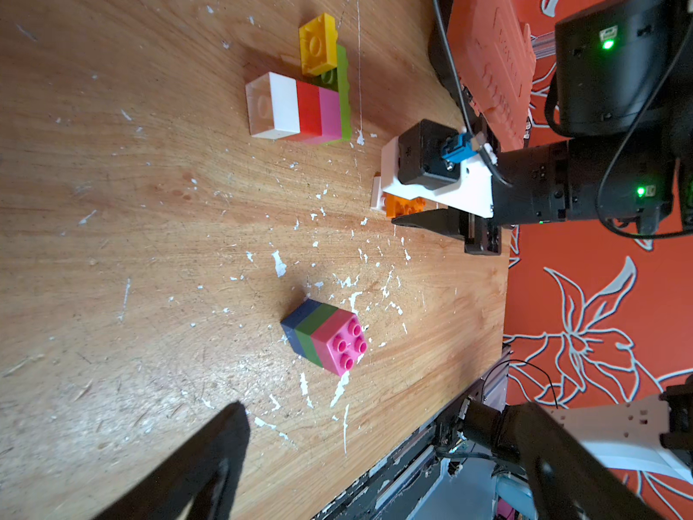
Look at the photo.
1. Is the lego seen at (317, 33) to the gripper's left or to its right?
left
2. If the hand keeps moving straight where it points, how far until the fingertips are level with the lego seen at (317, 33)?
19.8 centimetres
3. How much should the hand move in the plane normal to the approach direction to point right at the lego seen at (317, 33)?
left by 4.7 centimetres, then up by 12.6 centimetres
